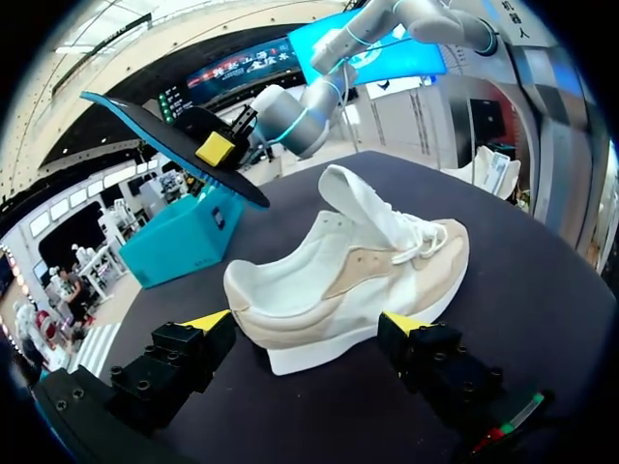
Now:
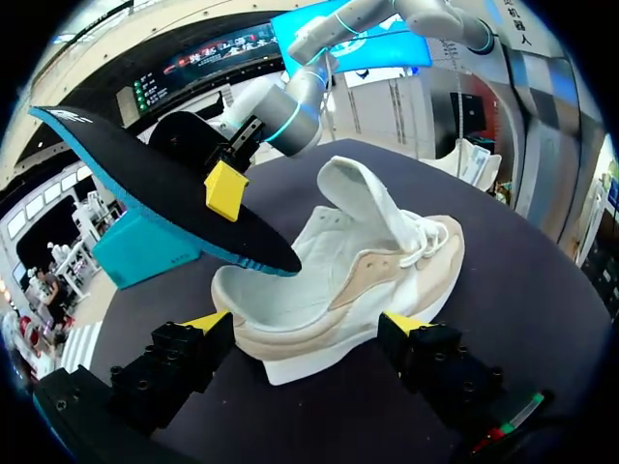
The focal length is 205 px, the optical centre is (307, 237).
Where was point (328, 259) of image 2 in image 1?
[334, 260]
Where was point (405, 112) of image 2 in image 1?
[427, 122]
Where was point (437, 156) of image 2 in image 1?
[459, 165]
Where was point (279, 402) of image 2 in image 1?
[282, 394]
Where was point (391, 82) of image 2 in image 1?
[412, 92]
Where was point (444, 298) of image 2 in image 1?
[447, 299]
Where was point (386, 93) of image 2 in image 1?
[408, 103]
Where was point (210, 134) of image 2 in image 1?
moved
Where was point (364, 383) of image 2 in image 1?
[361, 379]
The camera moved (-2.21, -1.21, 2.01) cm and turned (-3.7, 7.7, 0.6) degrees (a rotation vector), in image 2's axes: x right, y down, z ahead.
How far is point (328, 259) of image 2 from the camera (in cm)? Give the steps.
Same point in image 1: (334, 260)
Lens distortion: small
Without the rotation = (334, 260) rotated by (3.7, -7.7, -0.6) degrees = (306, 246)
Shift in x = 306 - 328 = -22 px
Pixels from centre = 306 - 307 = -1 px
Depth = (focal length * move right - pixels from centre * move ahead) / shift = (205 * (-2.21) - (-1) * 2.01) / (-22) = (-453.05 - (-2.01)) / (-22) = -451.04 / (-22) = 20.5 cm
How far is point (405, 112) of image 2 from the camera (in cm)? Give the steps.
Same point in image 1: (427, 122)
Lens distortion: too large to triangulate
Depth ~ 281.9 cm
